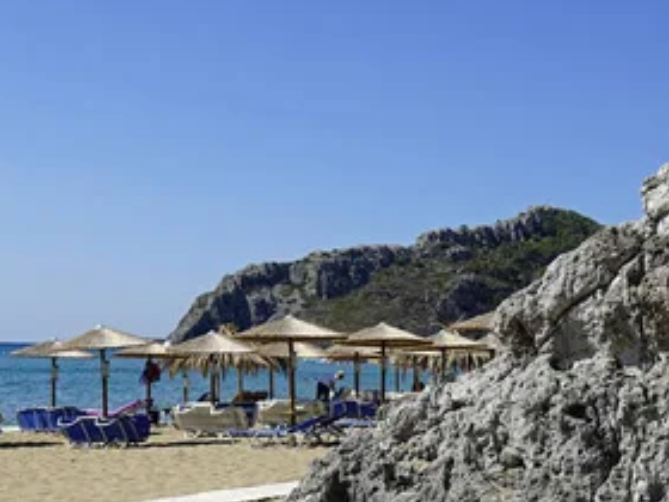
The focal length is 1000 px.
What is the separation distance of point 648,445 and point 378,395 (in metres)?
22.9

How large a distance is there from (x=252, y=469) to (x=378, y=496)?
292 inches

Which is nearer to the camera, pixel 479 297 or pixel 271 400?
pixel 271 400

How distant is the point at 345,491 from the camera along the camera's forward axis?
24.6 feet

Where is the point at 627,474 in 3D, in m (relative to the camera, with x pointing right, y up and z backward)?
(1.78, -1.36, -6.09)

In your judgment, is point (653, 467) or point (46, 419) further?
point (46, 419)

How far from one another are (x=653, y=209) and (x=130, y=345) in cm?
1689

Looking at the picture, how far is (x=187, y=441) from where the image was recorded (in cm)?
2003

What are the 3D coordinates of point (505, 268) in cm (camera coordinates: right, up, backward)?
(1180, -130, -6993)

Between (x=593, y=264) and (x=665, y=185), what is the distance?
35.3 inches

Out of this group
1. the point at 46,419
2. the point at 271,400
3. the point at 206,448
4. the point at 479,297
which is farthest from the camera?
the point at 479,297

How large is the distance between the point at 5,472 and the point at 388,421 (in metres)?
8.78

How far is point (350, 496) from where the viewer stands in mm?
7451

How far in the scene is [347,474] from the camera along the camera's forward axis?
24.7 ft

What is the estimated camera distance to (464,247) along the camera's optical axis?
7774 centimetres

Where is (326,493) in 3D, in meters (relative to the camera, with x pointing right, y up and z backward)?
(-0.06, -1.83, -7.42)

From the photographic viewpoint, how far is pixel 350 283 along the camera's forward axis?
76498mm

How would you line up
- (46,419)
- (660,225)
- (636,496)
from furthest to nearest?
1. (46,419)
2. (660,225)
3. (636,496)

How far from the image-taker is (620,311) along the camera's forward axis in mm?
6711

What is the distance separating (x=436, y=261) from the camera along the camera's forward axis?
76630 mm

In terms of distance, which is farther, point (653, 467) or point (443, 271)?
point (443, 271)

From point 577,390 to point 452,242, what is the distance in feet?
239

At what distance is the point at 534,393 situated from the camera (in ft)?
22.3
